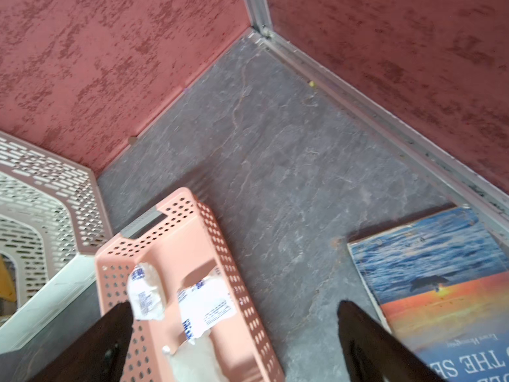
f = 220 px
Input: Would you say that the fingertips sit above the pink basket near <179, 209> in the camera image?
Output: No
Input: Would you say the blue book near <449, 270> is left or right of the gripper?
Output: Right
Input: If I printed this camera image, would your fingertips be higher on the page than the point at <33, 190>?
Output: No
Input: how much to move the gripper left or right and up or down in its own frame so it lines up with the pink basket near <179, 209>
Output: Left: 0.092 meters; down: 0.107 meters
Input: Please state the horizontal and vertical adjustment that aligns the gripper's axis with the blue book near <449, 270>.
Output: Right: 0.252 meters; down: 0.101 meters
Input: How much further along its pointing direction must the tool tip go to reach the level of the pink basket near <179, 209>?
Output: 0.261 meters
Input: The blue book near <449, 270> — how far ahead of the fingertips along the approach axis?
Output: 0.128 meters
